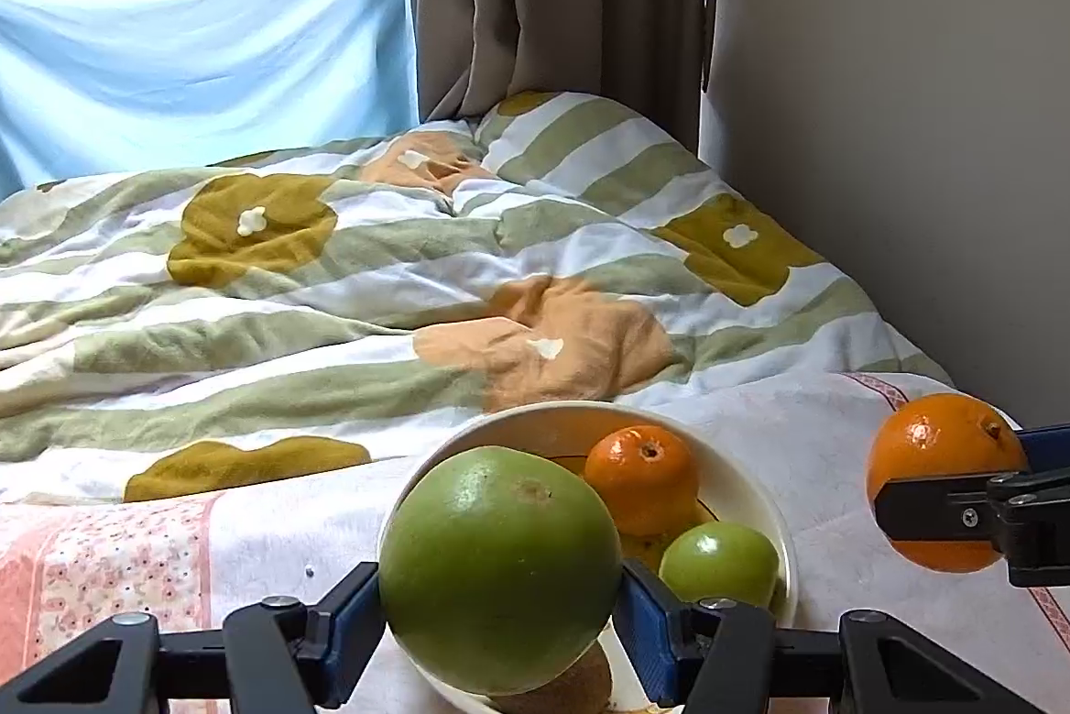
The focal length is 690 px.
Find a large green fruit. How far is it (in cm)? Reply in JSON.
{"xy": [498, 560], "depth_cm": 11.9}
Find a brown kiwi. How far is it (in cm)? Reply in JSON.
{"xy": [569, 705], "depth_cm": 24.9}
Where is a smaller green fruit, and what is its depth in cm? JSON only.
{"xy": [712, 560], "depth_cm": 27.9}
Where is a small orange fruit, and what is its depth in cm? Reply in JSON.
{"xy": [941, 432], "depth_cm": 17.2}
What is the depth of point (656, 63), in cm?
127.2
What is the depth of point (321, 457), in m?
0.623
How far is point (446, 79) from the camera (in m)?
1.197
